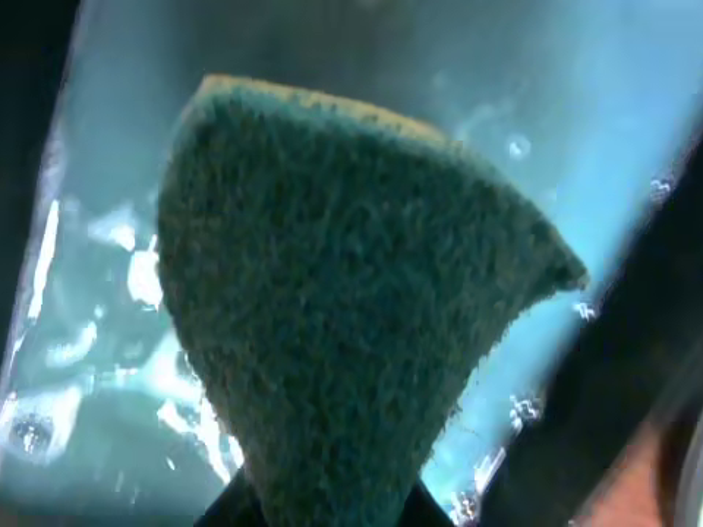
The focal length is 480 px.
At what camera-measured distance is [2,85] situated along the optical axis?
0.113 metres

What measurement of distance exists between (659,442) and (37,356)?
0.786ft

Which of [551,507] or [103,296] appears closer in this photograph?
[103,296]

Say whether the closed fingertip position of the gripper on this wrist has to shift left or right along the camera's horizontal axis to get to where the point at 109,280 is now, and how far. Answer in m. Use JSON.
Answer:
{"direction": "left", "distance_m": 0.064}

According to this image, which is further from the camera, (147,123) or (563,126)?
(563,126)

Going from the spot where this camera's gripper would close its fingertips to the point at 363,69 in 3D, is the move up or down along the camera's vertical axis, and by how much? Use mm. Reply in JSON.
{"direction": "up", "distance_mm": 86}

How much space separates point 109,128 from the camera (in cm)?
12.1

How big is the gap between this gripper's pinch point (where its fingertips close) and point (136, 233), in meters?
0.079

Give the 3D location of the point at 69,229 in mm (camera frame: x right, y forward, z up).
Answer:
(-78, 127, 10)

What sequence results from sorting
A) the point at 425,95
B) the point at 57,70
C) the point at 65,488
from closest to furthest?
1. the point at 57,70
2. the point at 425,95
3. the point at 65,488

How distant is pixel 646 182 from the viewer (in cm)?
15.8

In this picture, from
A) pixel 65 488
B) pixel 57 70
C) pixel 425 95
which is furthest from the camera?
pixel 65 488

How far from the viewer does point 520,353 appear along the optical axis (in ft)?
0.569

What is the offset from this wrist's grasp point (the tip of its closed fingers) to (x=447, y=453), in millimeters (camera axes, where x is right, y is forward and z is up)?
(42, 86, -38)

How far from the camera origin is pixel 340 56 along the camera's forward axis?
0.127 meters

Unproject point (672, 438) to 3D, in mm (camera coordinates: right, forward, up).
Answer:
(133, 202, -72)

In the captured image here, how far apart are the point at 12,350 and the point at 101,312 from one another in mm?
30

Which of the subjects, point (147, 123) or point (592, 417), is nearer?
point (147, 123)

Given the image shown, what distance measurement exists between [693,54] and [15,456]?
0.809ft

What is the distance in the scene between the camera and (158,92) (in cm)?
12.1

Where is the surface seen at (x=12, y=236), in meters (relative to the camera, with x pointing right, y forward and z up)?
(-0.094, 0.126, 0.008)

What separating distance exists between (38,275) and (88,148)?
40mm

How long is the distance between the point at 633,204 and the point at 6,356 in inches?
8.00

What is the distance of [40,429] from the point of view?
0.147 metres

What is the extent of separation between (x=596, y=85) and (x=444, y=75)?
48mm

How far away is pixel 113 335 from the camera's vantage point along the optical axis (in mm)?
141

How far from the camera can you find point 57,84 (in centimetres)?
11.5
